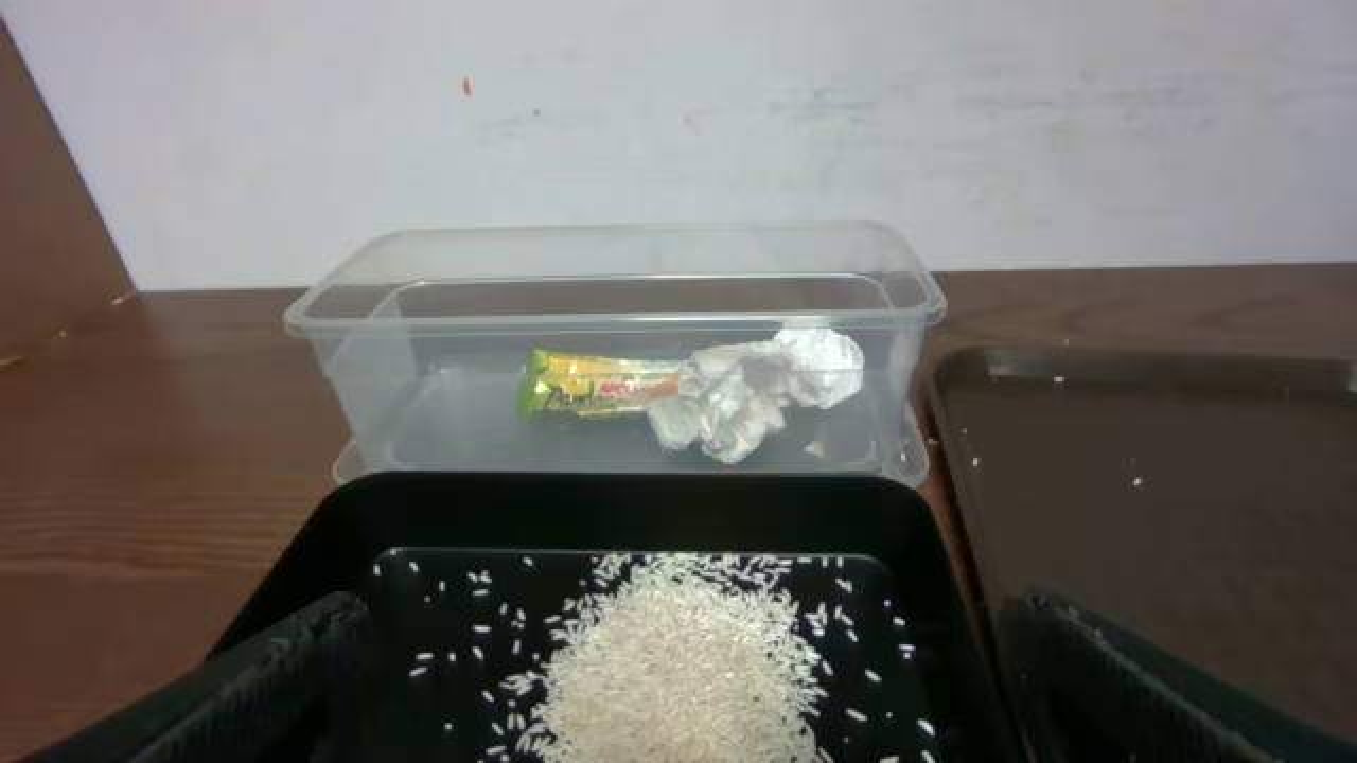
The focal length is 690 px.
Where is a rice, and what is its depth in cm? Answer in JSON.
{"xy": [679, 658], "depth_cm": 27.7}
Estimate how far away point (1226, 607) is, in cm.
28.9
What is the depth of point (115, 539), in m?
0.359
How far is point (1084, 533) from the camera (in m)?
0.330
